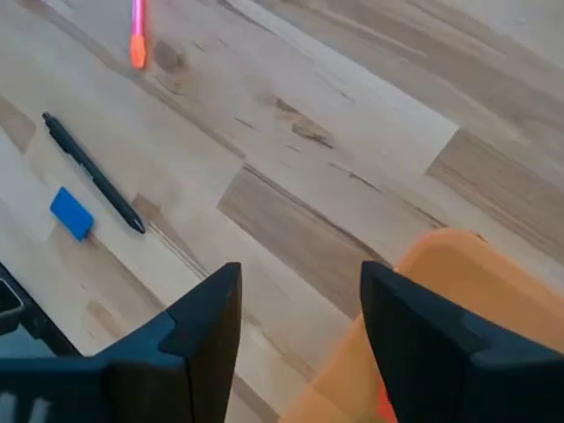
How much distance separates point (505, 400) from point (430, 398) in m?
0.02

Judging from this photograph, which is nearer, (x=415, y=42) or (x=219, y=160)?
(x=415, y=42)

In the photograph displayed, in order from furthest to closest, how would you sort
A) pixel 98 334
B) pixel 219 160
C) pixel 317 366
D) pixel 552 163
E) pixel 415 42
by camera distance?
pixel 98 334, pixel 219 160, pixel 317 366, pixel 415 42, pixel 552 163

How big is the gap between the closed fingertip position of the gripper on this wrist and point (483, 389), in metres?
0.06

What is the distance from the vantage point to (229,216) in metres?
0.27

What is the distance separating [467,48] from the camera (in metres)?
0.22

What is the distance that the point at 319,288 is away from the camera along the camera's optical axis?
252 mm

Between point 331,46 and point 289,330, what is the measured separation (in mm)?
189

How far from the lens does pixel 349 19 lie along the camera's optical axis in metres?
0.24

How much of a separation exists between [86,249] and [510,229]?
31.1 centimetres

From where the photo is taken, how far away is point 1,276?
34.2 centimetres

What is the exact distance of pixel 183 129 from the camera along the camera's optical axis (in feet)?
0.93

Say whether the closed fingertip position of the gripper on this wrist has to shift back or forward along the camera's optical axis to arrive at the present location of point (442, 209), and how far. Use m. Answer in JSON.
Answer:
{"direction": "forward", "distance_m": 0.118}

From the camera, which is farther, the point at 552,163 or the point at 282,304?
the point at 282,304

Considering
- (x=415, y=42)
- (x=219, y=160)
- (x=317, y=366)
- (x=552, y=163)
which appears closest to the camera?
(x=552, y=163)

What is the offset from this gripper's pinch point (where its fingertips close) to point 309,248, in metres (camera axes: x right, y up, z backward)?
(0.011, -0.006, -0.144)

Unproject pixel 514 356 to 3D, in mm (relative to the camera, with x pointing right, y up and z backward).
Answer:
(36, -22, -59)

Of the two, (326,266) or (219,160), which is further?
(219,160)

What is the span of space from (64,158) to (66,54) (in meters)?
0.09

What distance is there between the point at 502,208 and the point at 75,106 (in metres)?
0.33

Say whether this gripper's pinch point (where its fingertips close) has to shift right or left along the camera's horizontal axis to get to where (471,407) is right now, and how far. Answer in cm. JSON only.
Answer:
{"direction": "right", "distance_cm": 2.3}

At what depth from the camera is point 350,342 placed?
0.805ft

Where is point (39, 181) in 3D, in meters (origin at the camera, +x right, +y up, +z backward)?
(-0.219, 0.027, -0.335)

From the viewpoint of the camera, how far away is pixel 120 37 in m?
0.30

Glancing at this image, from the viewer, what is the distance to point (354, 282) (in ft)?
0.80

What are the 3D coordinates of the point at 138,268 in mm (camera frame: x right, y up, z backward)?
(-115, -45, -300)

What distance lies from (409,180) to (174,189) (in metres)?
0.17
